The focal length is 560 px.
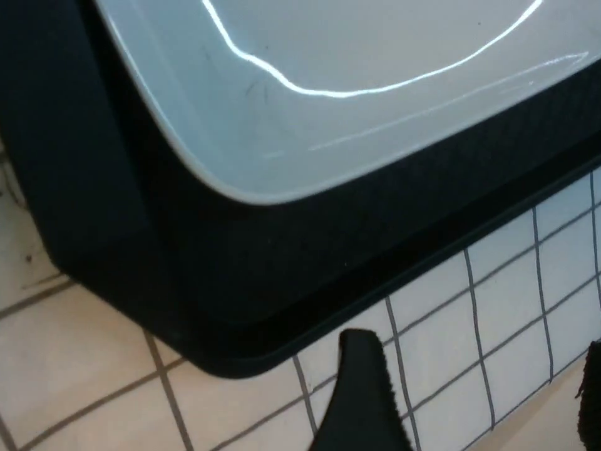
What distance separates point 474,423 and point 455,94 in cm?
16.2

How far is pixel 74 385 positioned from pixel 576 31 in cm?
23.7

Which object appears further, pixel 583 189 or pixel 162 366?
pixel 583 189

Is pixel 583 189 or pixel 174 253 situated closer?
pixel 174 253

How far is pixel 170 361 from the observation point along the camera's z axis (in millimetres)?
184

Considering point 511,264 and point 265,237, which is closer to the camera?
point 265,237

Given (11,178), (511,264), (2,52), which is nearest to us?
(2,52)

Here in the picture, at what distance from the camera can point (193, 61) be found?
0.531 feet

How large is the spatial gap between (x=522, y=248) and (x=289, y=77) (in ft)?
0.507

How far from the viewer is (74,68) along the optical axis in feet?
0.416

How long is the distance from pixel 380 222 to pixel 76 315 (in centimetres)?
11.4

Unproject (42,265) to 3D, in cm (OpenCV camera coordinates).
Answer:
(-7.2, 1.1, 15.6)

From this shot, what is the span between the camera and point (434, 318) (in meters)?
0.252

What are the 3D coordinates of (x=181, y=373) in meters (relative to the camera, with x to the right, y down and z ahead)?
(-0.040, 0.049, 0.187)

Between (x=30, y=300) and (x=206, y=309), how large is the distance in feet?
0.170

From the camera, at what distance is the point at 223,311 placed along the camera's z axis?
185mm

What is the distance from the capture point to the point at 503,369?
287 mm

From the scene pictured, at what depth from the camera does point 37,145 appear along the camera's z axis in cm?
12.5

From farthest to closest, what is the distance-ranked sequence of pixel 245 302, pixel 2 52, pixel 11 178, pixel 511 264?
pixel 511 264 → pixel 245 302 → pixel 11 178 → pixel 2 52

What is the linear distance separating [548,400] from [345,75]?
22.4cm

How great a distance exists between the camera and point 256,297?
0.634 ft

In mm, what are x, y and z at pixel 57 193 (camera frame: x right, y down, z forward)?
(-56, -7, 129)

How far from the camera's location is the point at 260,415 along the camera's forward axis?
209 millimetres
